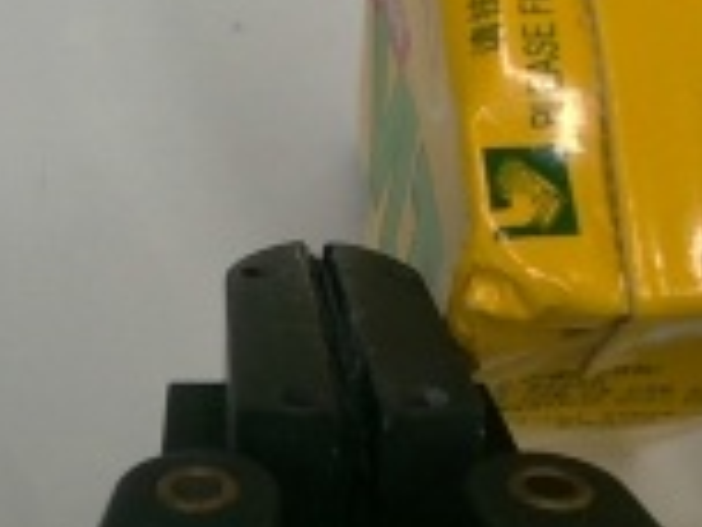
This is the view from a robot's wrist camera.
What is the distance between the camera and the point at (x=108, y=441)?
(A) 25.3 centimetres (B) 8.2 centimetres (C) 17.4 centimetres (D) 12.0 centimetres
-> C
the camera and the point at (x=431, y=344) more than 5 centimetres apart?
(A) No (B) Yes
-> B
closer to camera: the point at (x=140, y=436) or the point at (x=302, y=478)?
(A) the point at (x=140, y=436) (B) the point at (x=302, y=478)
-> B
